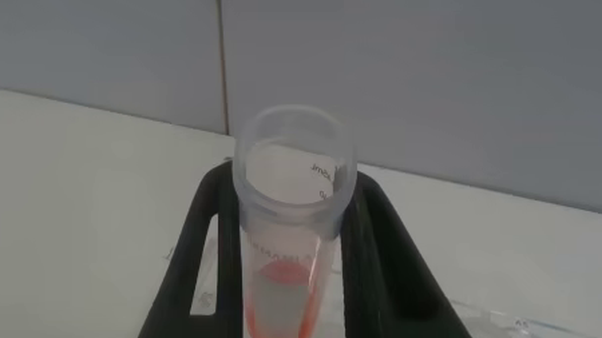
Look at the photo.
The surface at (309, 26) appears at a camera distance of 36.1 cm.
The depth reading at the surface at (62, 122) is 46.5 cm.
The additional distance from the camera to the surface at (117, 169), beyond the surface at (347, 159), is 29.8 cm.
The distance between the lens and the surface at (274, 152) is 12.3 cm.
